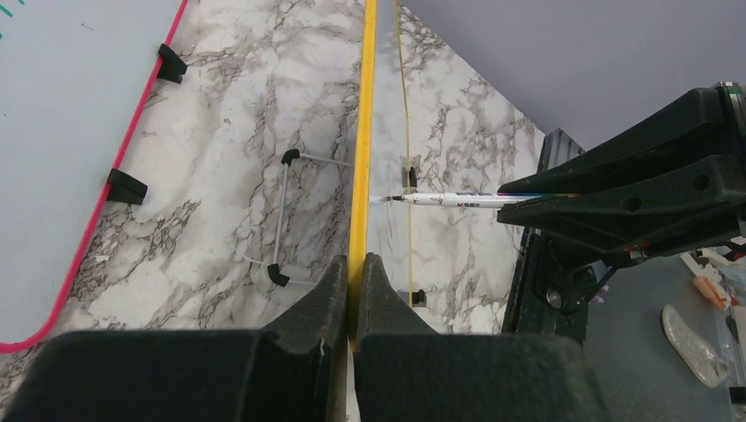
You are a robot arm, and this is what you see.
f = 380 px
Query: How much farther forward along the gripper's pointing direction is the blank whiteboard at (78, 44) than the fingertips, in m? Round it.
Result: 0.20 m
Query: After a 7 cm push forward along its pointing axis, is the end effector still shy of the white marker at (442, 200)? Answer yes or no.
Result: yes
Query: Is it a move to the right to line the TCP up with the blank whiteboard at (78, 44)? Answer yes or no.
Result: no
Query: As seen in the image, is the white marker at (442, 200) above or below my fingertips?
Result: above
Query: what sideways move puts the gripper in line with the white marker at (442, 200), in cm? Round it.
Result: right: 5 cm
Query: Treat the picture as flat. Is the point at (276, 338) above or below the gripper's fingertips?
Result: below
